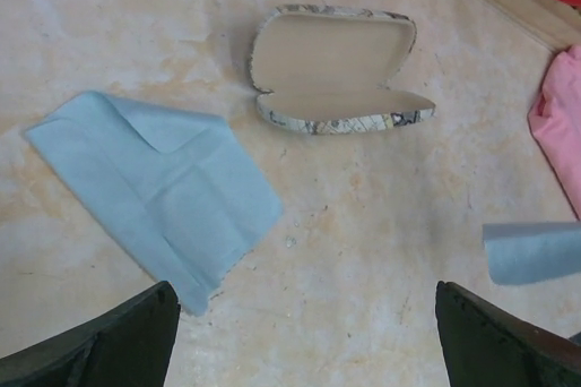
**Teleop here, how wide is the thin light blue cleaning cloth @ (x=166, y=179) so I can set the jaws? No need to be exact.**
Approx. 13 cm

